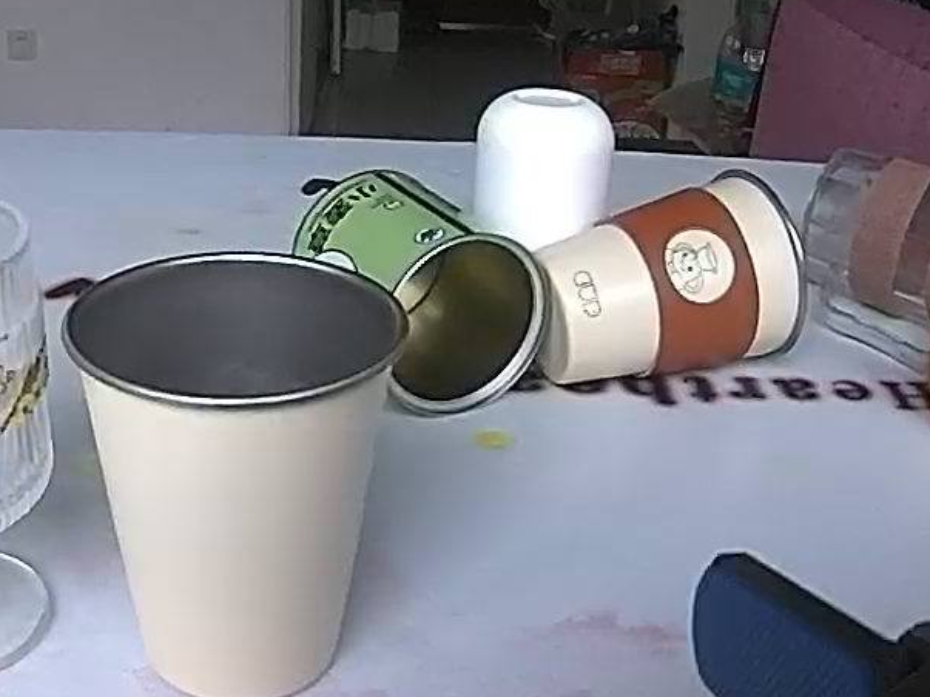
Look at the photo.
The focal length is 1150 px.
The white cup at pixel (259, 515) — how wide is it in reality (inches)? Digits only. 2.6
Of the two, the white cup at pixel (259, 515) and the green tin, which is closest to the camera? white cup
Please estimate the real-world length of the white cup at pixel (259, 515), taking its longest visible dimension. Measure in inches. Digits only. 4.6
